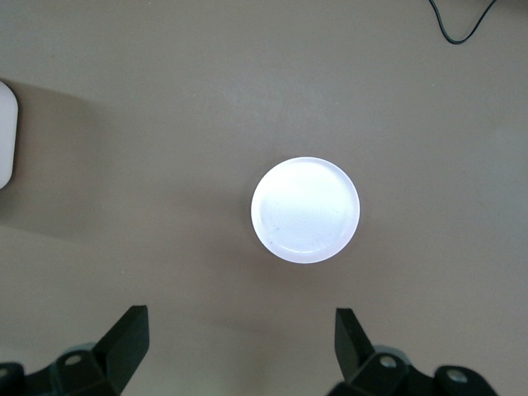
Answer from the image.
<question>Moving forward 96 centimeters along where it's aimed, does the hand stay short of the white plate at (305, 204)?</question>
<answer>nope</answer>
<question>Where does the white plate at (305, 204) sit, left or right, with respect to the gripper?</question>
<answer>right</answer>
